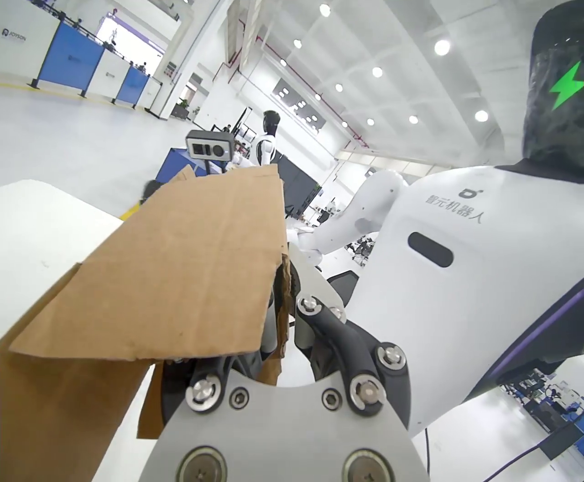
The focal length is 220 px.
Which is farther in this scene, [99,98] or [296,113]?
[296,113]

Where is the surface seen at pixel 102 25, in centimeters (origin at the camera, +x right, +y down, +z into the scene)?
(-384.2, -467.5, 401.9)

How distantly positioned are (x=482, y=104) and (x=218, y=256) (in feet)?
17.367

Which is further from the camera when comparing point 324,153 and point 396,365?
point 324,153

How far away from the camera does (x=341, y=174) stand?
685.3 cm

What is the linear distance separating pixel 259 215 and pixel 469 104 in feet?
17.614

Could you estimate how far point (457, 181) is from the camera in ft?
0.914

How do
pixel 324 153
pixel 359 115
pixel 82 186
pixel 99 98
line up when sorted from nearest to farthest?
pixel 82 186 < pixel 99 98 < pixel 359 115 < pixel 324 153

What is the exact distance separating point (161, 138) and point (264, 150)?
12.445 ft

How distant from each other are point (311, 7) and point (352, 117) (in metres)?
3.060

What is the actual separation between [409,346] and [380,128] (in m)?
7.145

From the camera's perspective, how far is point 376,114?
5.582m

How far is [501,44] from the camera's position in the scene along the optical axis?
2.297 meters

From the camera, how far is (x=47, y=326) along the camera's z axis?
5.5cm

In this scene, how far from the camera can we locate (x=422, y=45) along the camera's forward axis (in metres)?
3.116

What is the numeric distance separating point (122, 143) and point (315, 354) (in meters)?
4.549

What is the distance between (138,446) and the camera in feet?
0.944

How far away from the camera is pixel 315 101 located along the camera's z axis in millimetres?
6484

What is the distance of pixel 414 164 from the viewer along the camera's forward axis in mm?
6019

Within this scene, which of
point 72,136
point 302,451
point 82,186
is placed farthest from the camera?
point 72,136

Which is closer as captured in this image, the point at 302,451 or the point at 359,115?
the point at 302,451

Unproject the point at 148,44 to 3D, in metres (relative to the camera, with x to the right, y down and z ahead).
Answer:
(-3.185, -4.726, 4.701)

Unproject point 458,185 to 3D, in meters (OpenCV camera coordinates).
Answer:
(0.225, -0.079, 0.272)
